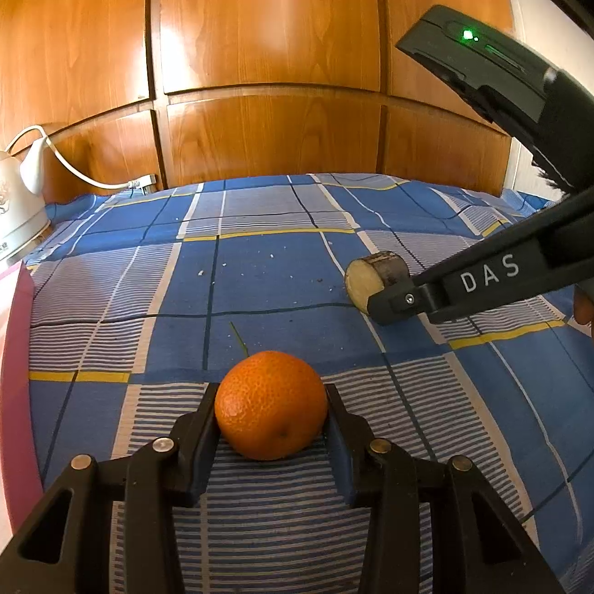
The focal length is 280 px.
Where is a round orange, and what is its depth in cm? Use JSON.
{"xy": [271, 407], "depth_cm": 8.7}
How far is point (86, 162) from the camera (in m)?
0.35
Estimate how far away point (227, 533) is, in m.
0.08
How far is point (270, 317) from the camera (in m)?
0.16
